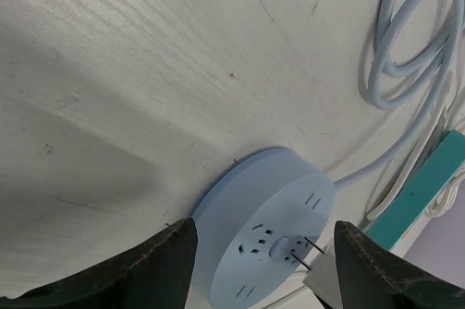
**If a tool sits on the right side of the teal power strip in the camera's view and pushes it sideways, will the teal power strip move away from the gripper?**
No

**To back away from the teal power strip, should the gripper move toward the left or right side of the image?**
Left

